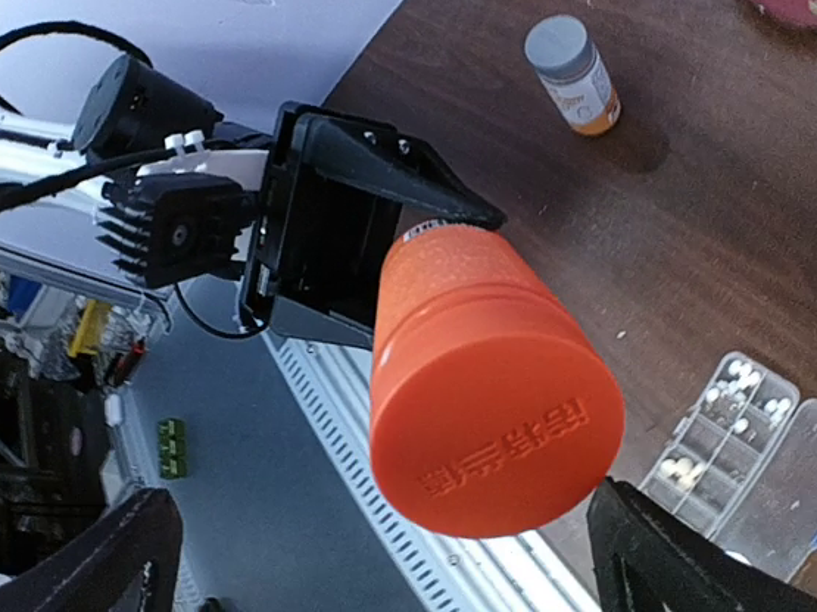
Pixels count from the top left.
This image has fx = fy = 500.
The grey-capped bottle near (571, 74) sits 0.340 m from the gripper's fingertips.
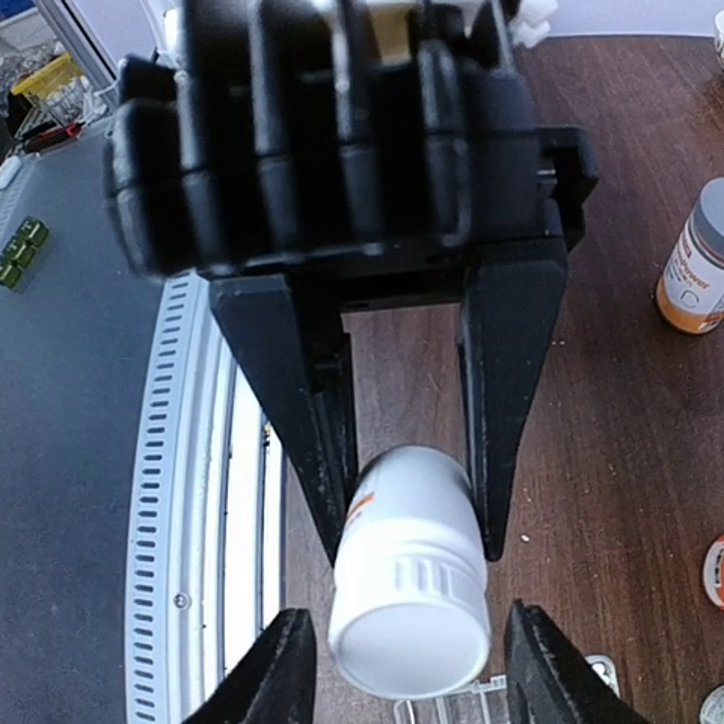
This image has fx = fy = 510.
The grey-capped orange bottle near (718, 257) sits 0.255 m from the gripper's fingertips.
